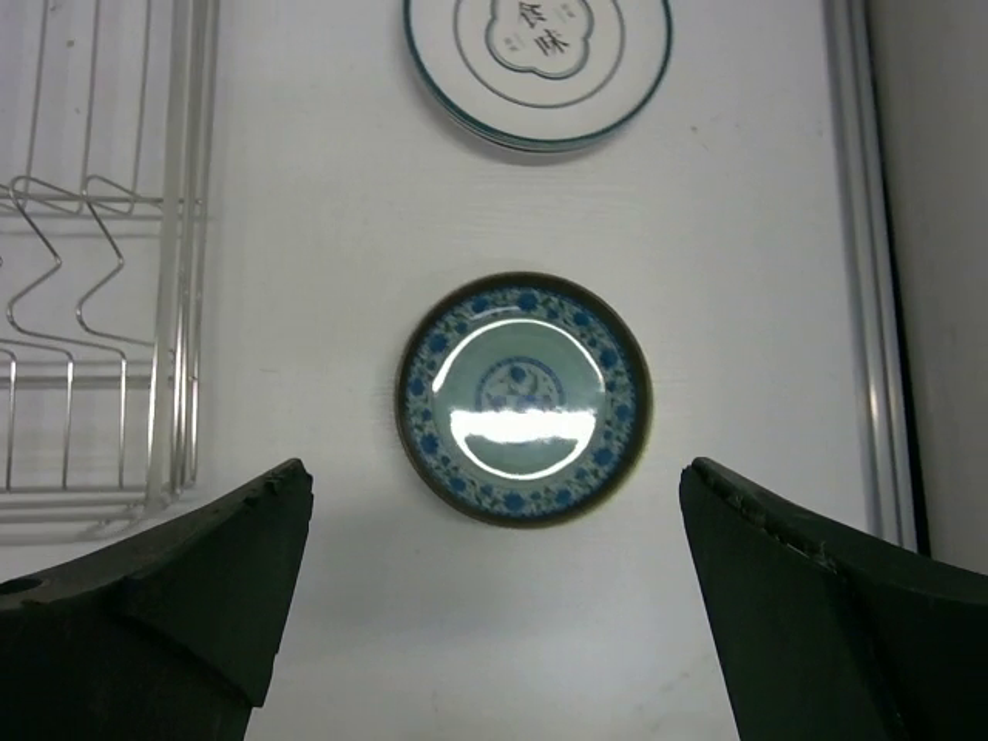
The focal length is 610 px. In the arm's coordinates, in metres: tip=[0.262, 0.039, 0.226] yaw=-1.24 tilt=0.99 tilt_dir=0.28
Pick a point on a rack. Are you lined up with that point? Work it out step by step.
Rack: pixel (108, 99)
Where the gripper would land, going straight down: (466, 466)
Error right in the picture ≈ -0.231 m
Error up in the picture ≈ 0.235 m
Picture right, in the arm's axes = (cos(yaw), sin(yaw)) = (cos(-1.24), sin(-1.24)) = (0.325, -0.946)
Picture up, in the arm's axes = (-sin(yaw), cos(yaw)) = (0.946, 0.325)
Move = error right × picture right + error up × picture up = -0.231 × (0.325, -0.946) + 0.235 × (0.946, 0.325) = (0.147, 0.295) m
New position = tip + move = (0.262, 0.039) + (0.147, 0.295) = (0.409, 0.334) m
Distance to move = √(0.147² + 0.295²) = 0.330 m
Lined up (within 0.02 m)? 0.330 ≥ 0.02, so no
